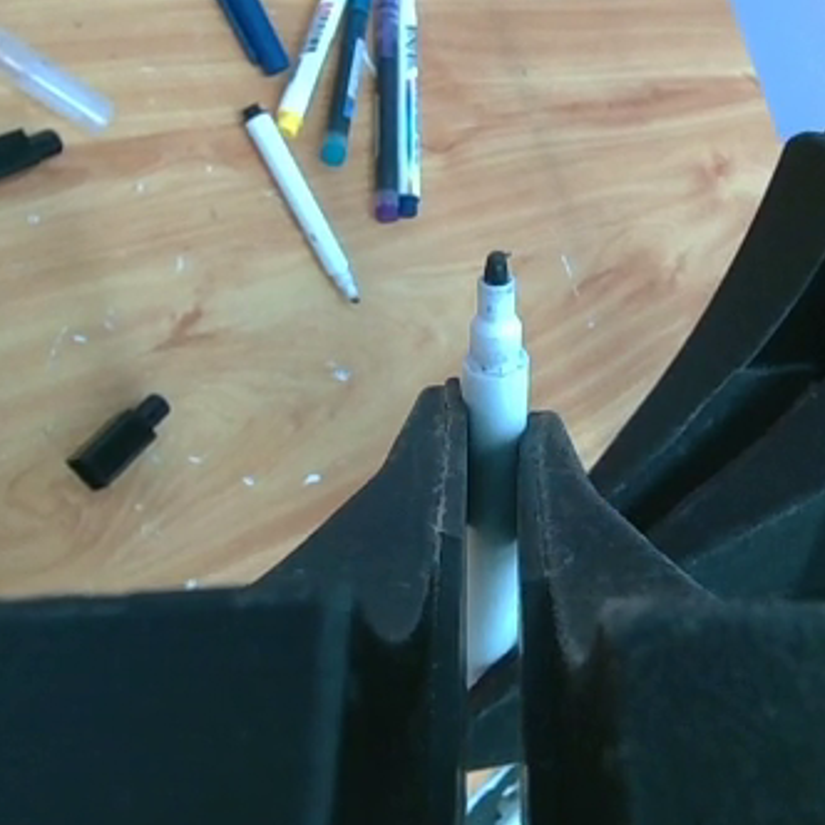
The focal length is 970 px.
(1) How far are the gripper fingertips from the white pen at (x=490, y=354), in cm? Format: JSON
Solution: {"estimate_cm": 2.7}
